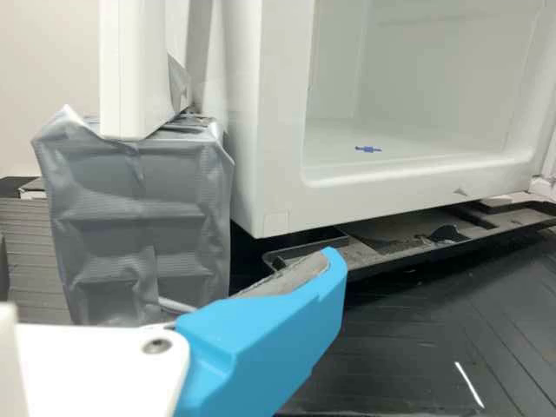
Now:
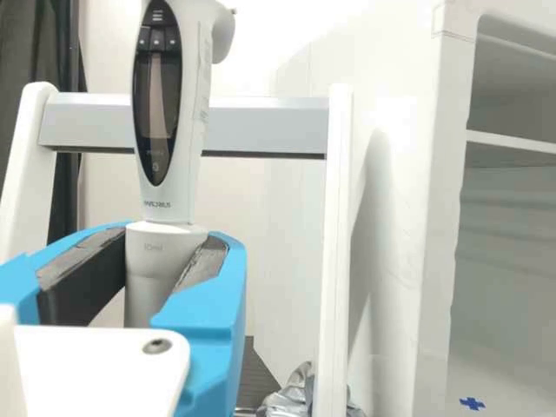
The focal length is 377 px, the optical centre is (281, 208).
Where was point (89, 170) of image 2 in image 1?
out of view
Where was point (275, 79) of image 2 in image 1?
out of view
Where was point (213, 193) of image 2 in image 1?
out of view
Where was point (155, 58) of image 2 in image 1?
out of view
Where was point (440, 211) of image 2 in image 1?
out of view
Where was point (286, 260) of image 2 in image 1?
out of view
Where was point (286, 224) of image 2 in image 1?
out of view
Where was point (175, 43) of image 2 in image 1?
out of view
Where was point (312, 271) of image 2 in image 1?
out of view
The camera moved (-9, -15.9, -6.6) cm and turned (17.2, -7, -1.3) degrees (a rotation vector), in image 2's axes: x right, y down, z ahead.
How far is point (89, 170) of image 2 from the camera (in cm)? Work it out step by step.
In image 1: out of view, so can't triangulate
Estimated depth ~ 112.4 cm
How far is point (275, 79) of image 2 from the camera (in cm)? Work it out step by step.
In image 1: out of view, so can't triangulate
Estimated depth ~ 55.8 cm
